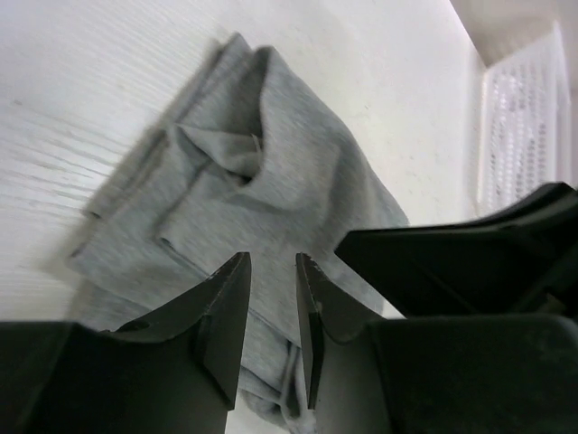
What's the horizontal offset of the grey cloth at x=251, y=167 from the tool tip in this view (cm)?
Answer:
1.2 centimeters left
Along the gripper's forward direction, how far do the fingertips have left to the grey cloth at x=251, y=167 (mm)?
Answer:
approximately 64 millimeters
